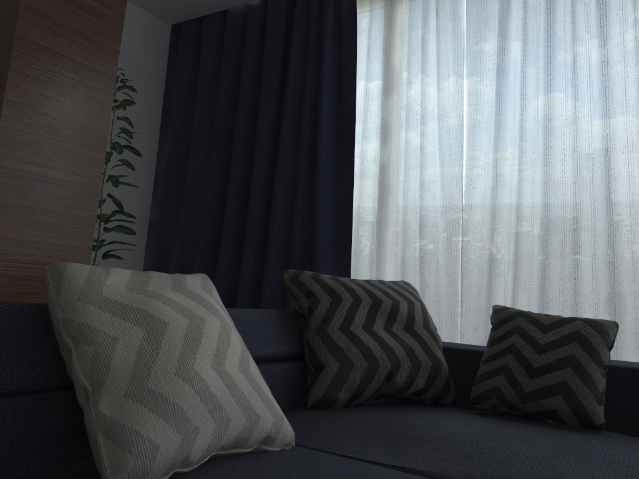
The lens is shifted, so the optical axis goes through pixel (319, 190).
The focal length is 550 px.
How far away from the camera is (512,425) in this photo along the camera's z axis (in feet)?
5.07

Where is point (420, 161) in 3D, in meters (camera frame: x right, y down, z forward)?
(0.53, -0.15, 2.89)

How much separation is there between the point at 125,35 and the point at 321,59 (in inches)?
56.6

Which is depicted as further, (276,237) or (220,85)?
(220,85)

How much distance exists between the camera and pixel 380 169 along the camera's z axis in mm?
3015

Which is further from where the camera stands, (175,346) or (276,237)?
(276,237)

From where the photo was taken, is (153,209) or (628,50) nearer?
(628,50)

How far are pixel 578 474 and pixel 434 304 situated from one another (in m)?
1.61

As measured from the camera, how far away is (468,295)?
8.81 ft

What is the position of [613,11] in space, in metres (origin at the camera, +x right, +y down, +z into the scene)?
(1.37, -0.84, 2.58)

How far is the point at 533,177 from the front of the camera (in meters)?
2.66

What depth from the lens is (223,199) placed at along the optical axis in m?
3.58

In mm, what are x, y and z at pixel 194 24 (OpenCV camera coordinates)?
(-904, -1203, 3983)

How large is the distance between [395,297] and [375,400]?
36 centimetres

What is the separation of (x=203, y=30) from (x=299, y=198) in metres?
1.54

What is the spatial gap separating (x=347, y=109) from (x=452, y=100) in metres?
0.60

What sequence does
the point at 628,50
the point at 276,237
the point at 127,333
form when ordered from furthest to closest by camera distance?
the point at 276,237, the point at 628,50, the point at 127,333

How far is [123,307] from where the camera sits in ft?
3.54

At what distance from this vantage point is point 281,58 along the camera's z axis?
11.5ft

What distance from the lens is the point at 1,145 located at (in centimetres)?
199

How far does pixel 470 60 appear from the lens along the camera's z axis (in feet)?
9.55

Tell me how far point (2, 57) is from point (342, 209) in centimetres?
177

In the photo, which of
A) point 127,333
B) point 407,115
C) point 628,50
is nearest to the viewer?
point 127,333
